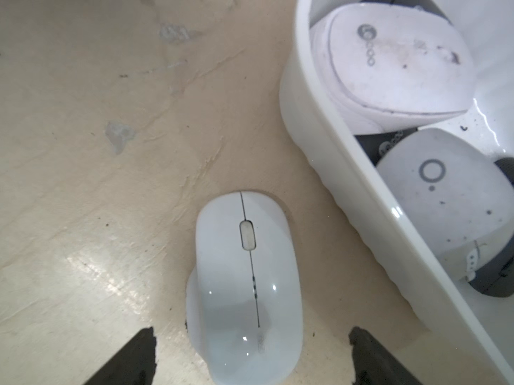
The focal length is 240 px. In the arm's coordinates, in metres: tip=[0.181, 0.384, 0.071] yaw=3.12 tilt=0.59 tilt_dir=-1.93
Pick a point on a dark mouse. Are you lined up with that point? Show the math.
Dark mouse: at (506, 272)
Going straight down, the gripper lands at: (242, 319)
Gap right in the image ~ 0.191 m
Gap up in the image ~ 0.018 m
Image right, in the arm's axes = (cos(yaw), sin(yaw)) = (cos(3.12), sin(3.12)) = (-1.000, 0.022)
Image up, in the arm's axes = (-sin(yaw), cos(yaw)) = (-0.022, -1.000)
Move = gap right * image right + gap up * image up = 0.191 * (-1.000, 0.022) + 0.018 * (-0.022, -1.000) = (-0.191, -0.014) m
Goal = tip + move = (0.181, 0.384) + (-0.191, -0.014) = (-0.010, 0.370) m
Length of the move = sqrt((-0.191)**2 + (-0.014)**2) = 0.192 m
Lined up (within 0.02 m)? 0.192 >= 0.02, so no
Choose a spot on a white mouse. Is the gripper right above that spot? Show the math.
White mouse: at (244, 306)
Going straight down, the gripper lands at: (242, 319)
Gap right in the image ~ 0.001 m
Gap up in the image ~ 0.006 m
Image right, in the arm's axes = (cos(yaw), sin(yaw)) = (cos(3.12), sin(3.12)) = (-1.000, 0.022)
Image up, in the arm's axes = (-sin(yaw), cos(yaw)) = (-0.022, -1.000)
Move = gap right * image right + gap up * image up = 0.001 * (-1.000, 0.022) + 0.006 * (-0.022, -1.000) = (-0.001, -0.006) m
Goal = tip + move = (0.181, 0.384) + (-0.001, -0.006) = (0.180, 0.378) m
Length of the move = sqrt((-0.001)**2 + (-0.006)**2) = 0.006 m
Lined up (within 0.02 m)? 0.006 < 0.02, so yes
